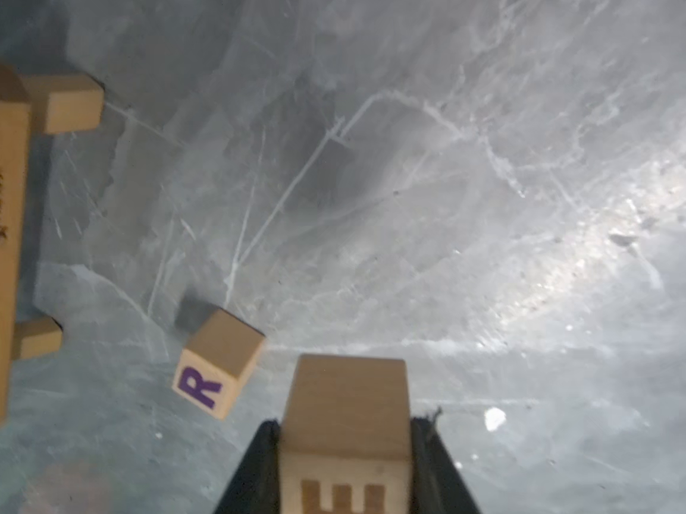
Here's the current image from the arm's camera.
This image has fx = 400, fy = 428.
Input: Verify: the point at (359,309) has smaller depth from the camera than the point at (269,399).
Output: Yes
Input: Judging from the image, how far is the point at (551,339) from the point at (665,366)?
Output: 39 mm
Input: what is distance of the point at (416,195) to the camera
Output: 153 mm
